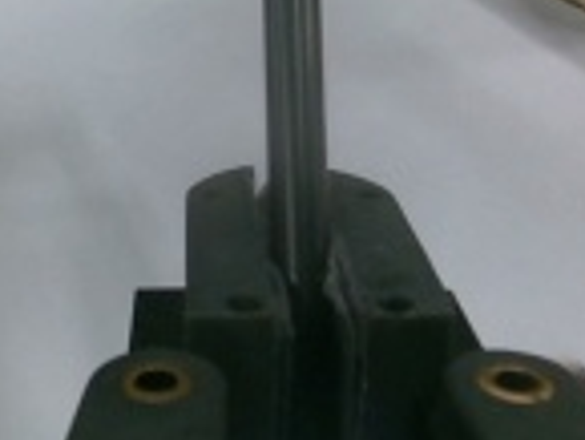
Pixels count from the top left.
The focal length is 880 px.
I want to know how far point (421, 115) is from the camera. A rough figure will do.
30 cm
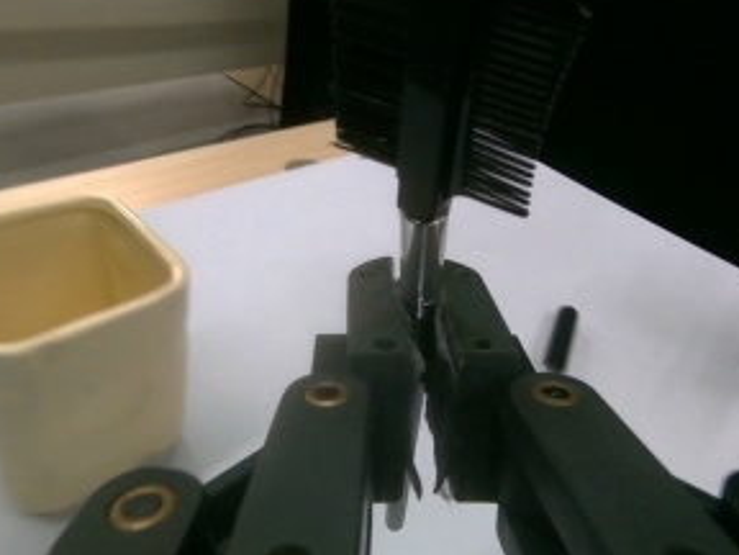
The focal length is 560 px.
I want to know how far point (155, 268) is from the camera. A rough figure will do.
24 cm
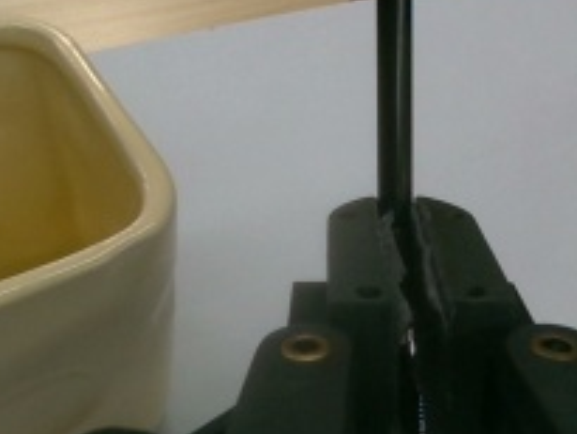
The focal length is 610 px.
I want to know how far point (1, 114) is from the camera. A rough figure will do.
17 cm
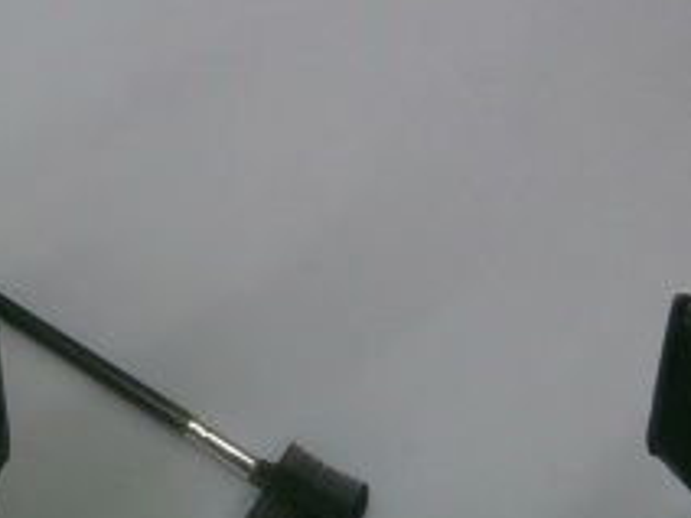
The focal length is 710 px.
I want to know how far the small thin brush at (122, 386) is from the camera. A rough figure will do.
18 cm
